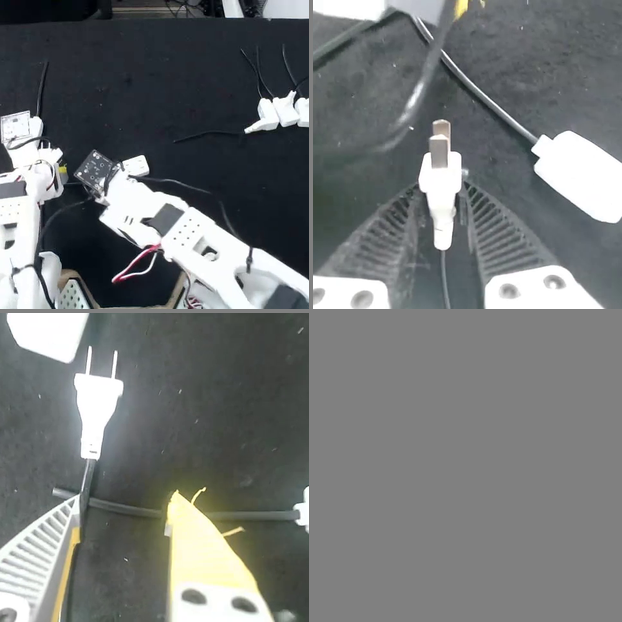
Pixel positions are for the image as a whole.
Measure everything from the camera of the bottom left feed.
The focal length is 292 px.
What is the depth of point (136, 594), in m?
0.159
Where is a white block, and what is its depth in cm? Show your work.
Location: (50, 332)
Edges: (14, 338), (80, 338)
Span in pixels = 80 - 14 = 66 px
True span ≈ 3.2 cm
Depth = focal length * true span / span in pixels = 292 * 3.2 / 66 = 14.2 cm
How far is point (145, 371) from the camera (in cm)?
16.0
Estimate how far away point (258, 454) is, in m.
0.164
